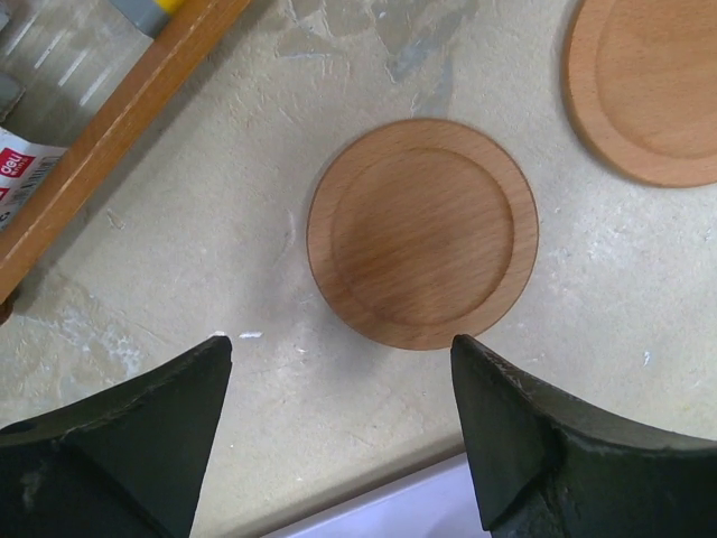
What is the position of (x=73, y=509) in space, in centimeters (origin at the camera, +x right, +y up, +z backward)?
(-4.5, -3.6, -6.6)

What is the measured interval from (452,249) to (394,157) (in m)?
0.04

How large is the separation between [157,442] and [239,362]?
0.317 feet

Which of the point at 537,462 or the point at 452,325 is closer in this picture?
the point at 537,462

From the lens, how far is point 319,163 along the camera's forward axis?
6.72 inches

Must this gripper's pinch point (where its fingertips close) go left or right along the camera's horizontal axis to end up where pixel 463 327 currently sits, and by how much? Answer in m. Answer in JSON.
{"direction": "right", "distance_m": 0.049}

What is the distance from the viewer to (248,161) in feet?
0.56

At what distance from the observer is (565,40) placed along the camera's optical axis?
0.16 meters

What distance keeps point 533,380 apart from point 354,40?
5.25 inches

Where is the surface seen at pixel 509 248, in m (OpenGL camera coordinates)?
(0.057, 0.010, -0.172)

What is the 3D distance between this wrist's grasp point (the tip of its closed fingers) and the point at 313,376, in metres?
0.05

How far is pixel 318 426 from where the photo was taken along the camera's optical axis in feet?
0.64

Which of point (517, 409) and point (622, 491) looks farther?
point (517, 409)

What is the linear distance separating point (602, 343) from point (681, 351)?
33 mm

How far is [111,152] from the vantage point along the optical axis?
0.483 feet

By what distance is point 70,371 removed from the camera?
0.19 meters

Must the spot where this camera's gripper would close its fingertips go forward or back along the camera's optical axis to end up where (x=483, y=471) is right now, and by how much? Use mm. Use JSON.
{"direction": "back", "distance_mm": 36}

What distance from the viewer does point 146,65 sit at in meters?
0.14

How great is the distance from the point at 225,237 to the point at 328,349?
63mm

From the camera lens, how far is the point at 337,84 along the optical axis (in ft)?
0.54

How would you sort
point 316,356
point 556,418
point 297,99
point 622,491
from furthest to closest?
point 316,356, point 297,99, point 556,418, point 622,491

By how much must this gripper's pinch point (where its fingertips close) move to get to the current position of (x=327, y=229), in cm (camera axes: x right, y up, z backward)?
(-0.6, 4.2, -2.5)

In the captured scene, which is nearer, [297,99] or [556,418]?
[556,418]

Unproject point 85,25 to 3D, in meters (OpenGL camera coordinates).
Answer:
(-0.105, 0.093, -0.163)

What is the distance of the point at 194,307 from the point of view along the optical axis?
18.5 centimetres

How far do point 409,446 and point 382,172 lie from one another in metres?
0.12

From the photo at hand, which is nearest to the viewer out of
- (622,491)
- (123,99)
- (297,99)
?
(622,491)
